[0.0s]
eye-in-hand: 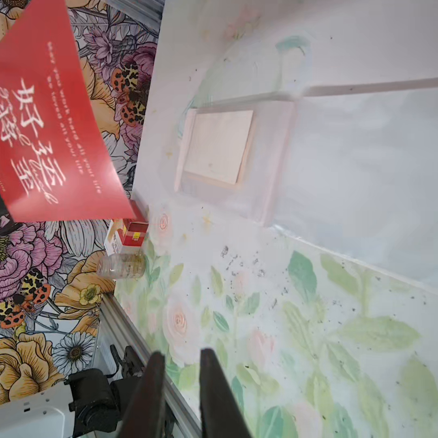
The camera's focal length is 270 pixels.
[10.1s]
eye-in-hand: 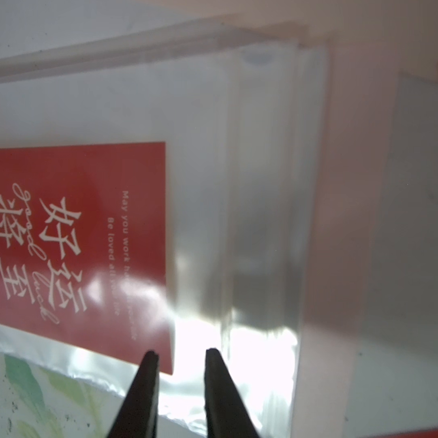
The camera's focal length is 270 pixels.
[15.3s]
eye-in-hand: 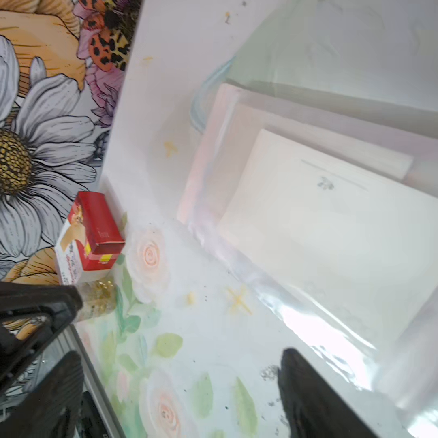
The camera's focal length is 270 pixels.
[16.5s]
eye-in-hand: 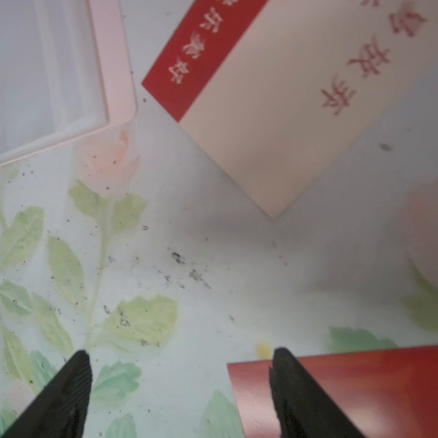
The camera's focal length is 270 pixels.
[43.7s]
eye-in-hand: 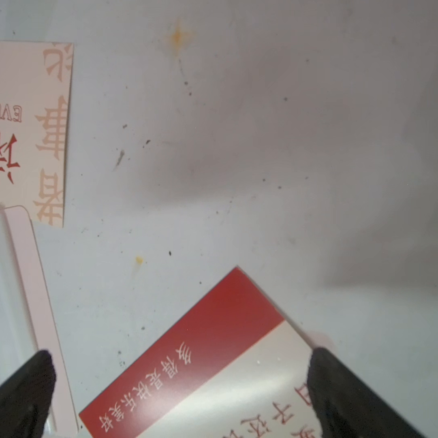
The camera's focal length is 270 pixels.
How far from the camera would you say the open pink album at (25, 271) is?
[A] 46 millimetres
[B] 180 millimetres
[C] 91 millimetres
B
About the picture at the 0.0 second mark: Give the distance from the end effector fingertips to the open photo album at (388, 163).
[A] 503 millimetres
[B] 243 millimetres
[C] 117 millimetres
B
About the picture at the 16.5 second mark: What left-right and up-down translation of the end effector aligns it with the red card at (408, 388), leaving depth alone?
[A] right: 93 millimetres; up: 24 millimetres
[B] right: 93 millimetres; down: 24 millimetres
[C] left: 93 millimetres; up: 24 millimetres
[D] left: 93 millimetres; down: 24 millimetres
B
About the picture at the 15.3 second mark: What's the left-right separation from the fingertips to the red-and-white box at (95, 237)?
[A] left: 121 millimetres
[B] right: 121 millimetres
A
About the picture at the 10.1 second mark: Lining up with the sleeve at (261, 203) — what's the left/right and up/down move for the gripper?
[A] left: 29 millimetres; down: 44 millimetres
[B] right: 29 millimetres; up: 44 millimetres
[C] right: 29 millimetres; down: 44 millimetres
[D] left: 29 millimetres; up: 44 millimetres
B
